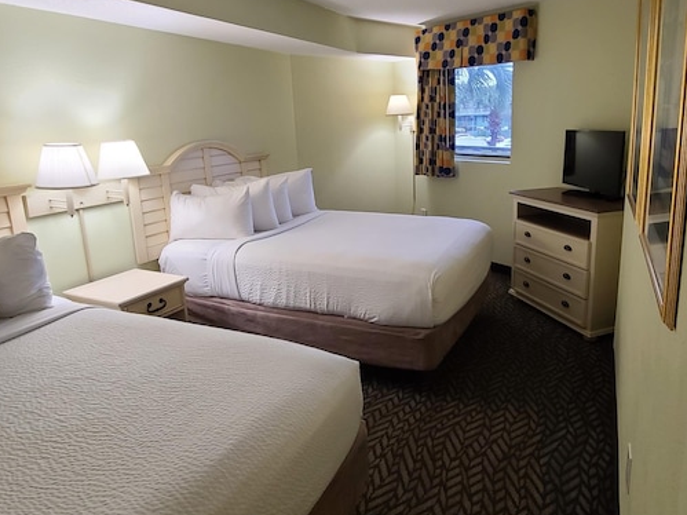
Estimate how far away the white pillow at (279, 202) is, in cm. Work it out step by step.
Opposite edges: (277, 175), (286, 223)
Real size: about 38.9 cm
Size in pixels = sqrt((286 - 277)^2 + (223 - 175)^2) = 49 px
Focal length: about 440 px
Depth = focal length * real size / size in pixels = 440 * 38.9 / 49 = 349.3 cm
